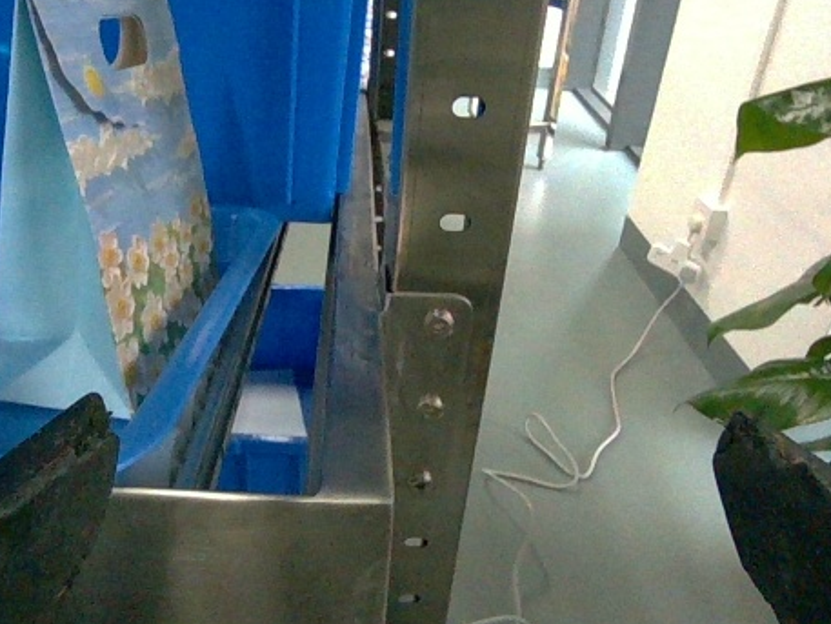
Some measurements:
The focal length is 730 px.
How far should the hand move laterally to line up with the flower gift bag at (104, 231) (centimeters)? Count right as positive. -9.5
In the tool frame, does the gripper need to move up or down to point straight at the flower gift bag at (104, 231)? down
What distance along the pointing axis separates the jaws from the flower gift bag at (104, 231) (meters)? 0.143
